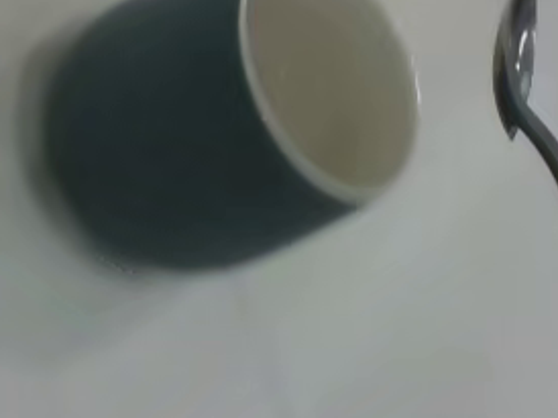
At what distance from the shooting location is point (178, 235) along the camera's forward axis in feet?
1.221

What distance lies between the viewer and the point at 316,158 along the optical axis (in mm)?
355

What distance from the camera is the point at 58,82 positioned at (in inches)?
15.63

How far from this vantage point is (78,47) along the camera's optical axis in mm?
389

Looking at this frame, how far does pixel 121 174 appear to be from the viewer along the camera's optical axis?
0.366 meters

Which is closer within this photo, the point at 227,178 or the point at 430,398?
the point at 227,178

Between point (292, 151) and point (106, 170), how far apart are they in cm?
6.4

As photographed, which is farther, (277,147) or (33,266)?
(33,266)

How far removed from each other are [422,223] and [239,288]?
122 millimetres

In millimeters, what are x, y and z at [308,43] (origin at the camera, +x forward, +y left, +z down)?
(364, -9, -48)

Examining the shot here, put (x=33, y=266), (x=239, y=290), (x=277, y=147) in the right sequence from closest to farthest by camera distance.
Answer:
1. (x=277, y=147)
2. (x=33, y=266)
3. (x=239, y=290)

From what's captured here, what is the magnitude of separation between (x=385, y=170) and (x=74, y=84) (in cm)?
9.9

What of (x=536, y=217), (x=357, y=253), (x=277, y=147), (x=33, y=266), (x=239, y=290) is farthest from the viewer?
(x=536, y=217)

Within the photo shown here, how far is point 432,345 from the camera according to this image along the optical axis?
0.514 meters

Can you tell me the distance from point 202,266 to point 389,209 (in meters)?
0.141

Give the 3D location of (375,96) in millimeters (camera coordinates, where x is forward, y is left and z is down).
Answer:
(377, -29, -34)

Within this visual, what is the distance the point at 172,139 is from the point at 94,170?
0.115 feet

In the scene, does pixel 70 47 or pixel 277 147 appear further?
pixel 70 47

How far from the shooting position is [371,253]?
500mm

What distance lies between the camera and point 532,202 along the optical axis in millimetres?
605

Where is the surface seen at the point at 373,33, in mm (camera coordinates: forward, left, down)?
(384, -29, -54)

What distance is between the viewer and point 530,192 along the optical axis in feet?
1.987

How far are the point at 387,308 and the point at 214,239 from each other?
0.146 metres
